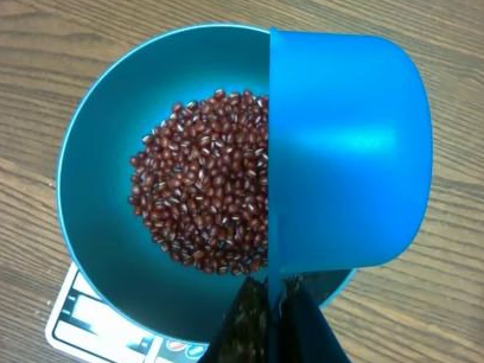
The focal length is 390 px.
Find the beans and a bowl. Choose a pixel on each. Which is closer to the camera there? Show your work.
Beans: at (207, 188), depth ~ 24.5 cm
Bowl: at (100, 127), depth ~ 21.9 cm
Compare the depths: 21.9 < 24.5
Answer: bowl
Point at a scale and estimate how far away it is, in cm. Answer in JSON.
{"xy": [88, 319], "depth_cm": 26.8}
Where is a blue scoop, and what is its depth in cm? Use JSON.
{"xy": [348, 151], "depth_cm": 9.4}
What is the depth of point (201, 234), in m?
0.25
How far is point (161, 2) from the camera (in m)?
0.32
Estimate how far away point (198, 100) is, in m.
0.26
